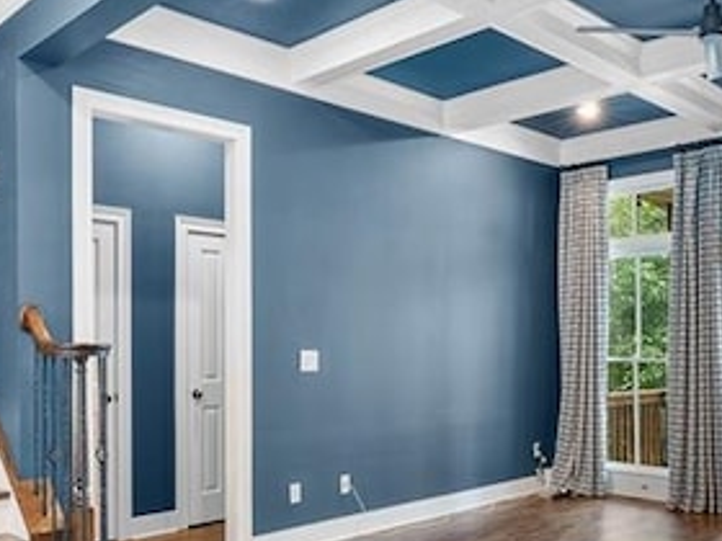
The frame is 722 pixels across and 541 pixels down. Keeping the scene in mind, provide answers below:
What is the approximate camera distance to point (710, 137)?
600 cm

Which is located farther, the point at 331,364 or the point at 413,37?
the point at 331,364

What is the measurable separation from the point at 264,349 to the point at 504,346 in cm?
235

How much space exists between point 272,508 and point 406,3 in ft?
9.67

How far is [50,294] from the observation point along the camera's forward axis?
4.16m

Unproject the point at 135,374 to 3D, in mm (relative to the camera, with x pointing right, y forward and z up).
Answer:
(-1487, 5518, -715)

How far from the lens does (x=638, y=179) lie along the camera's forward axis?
6545mm

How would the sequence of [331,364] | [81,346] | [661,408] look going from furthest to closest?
[661,408] > [331,364] > [81,346]

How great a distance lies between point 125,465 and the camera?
5369 millimetres

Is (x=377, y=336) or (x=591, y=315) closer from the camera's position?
(x=377, y=336)

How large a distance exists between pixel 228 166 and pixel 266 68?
0.63m

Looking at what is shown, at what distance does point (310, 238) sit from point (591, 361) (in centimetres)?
271

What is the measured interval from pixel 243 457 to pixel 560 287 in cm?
331

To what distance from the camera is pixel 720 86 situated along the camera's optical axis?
5.48 meters

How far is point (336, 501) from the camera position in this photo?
203 inches

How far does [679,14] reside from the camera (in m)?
4.35

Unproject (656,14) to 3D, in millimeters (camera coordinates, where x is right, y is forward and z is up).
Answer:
(1595, 4387, 1363)

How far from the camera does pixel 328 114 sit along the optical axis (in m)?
5.41

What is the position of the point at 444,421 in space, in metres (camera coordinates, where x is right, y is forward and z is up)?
(0.63, 5.92, -1.13)

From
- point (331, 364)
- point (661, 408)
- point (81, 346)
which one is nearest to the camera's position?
point (81, 346)

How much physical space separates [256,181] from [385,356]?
149cm

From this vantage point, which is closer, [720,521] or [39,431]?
[39,431]

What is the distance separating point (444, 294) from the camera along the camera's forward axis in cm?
603
